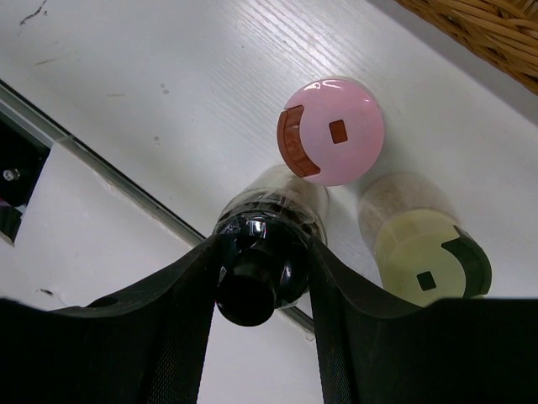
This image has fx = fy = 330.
Prompt: How wide is the pink cap, so I know how far to open the claw? I need it in inches. Number only.
Response: 1.8

Prompt: How far is the brown wicker basket at column 498, row 29 away from the pink cap at column 331, row 130? I need it in inches. Number only.
Response: 3.9

Prompt: Estimate how far from the lens the pink cap is. I need it in inches. Number only.
Response: 5.6

Prompt: Need depth of the brown wicker basket from the camera. I need it in inches. Number only.
Response: 6.2

